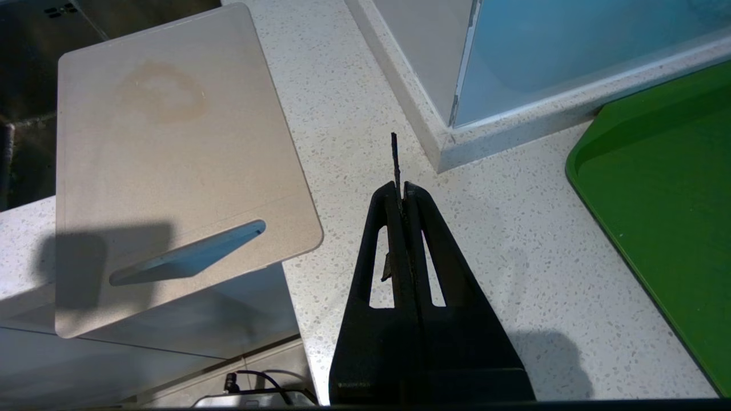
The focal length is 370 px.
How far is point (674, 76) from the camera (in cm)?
37.0
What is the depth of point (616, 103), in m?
0.37
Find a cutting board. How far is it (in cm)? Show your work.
Pixel: (172, 159)
Opposite edges: (56, 200), (286, 122)
Size in the image = √((286 − 56)² + (200 − 122)²) = 243 px
Physical size ≈ 24.7 cm
Distance = focal length × physical size / size in the image = 370 × 24.7 / 243 = 37.6 cm
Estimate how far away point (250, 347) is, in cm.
92.8
